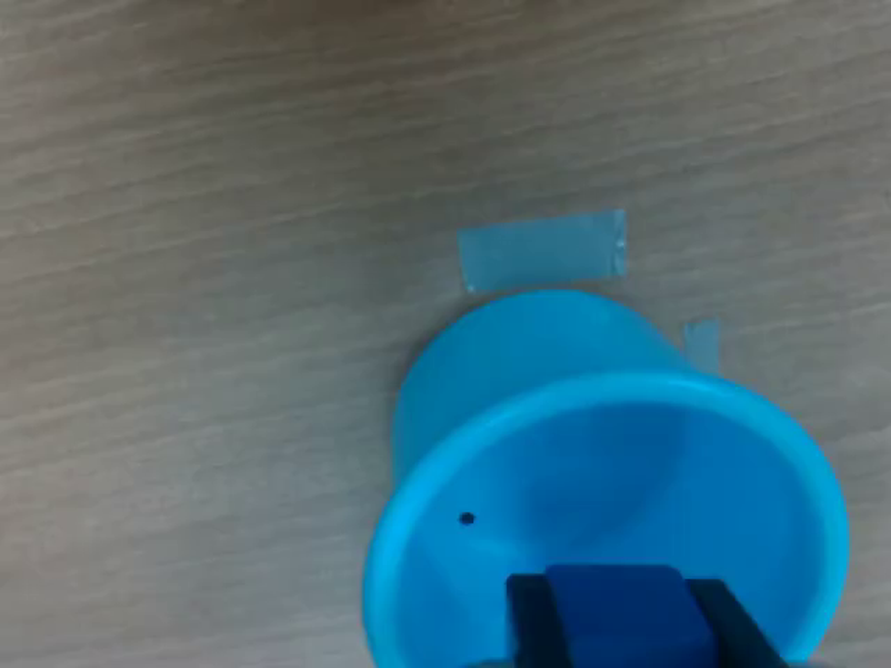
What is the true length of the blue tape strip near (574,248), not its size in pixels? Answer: Around 0.044 m.
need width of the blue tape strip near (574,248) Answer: Around 0.017 m.
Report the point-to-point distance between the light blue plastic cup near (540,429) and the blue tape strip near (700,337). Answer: Around 0.051 m.
